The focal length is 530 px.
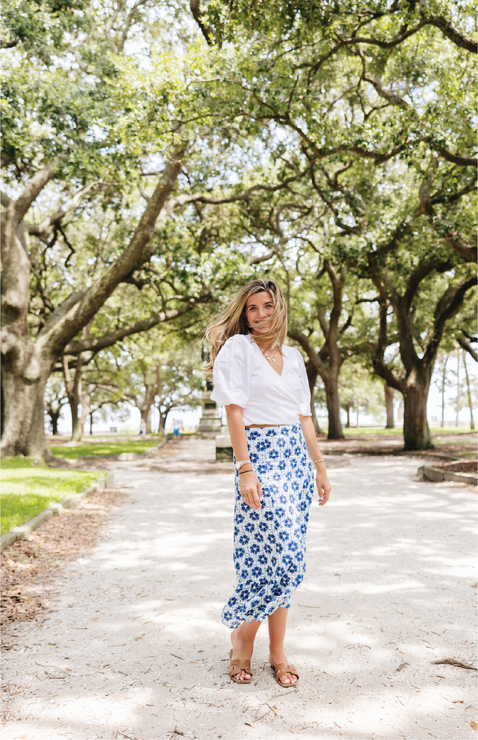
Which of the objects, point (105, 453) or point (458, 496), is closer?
point (458, 496)

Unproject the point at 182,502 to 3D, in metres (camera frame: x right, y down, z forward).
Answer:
(-0.94, 2.20, 8.75)

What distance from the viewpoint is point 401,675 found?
2783 mm

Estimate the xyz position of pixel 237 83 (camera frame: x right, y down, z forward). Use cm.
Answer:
(-3, -485, 894)

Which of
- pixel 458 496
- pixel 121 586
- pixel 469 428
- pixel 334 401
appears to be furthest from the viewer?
pixel 469 428

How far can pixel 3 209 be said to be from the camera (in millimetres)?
12500

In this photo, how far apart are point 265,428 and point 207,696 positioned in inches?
53.3

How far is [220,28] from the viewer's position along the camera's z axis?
8.94m

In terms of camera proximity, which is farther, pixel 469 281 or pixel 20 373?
pixel 469 281

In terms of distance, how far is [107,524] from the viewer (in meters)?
7.04

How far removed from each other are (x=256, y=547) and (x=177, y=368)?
42666 millimetres

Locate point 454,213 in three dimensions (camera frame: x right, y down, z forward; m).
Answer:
(4.85, -3.52, 11.90)

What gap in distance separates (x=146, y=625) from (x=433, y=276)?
15996 mm

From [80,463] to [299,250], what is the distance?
375 inches

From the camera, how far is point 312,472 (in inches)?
120

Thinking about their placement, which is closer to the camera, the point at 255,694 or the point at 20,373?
the point at 255,694

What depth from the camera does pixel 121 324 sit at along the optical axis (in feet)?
75.6

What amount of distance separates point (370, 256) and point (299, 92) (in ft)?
18.5

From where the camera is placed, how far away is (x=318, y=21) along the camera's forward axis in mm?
8523

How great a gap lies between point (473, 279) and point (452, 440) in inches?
331

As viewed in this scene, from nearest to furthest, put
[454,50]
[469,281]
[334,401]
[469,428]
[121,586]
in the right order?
[121,586] < [454,50] < [469,281] < [334,401] < [469,428]

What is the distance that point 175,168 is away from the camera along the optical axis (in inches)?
476

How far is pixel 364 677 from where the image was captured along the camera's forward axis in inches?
109
